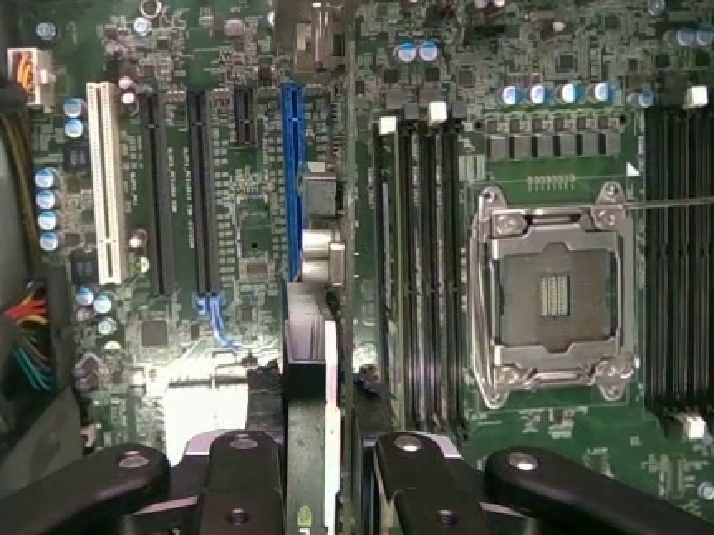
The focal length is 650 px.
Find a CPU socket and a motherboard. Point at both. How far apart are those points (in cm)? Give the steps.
CPU socket: at (552, 269), depth: about 29.4 cm
Motherboard: at (529, 125), depth: about 29.1 cm
Difference in the image plane: about 6.6 cm
Depth difference = 29.4 - 29.1 = 0.3 cm
Distance = sqrt(difference in the image plane^2 + depth difference^2) = sqrt(6.6^2 + 0.3^2) = 6.6 cm
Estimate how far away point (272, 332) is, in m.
0.29
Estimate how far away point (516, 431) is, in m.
0.30
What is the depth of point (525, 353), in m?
0.30
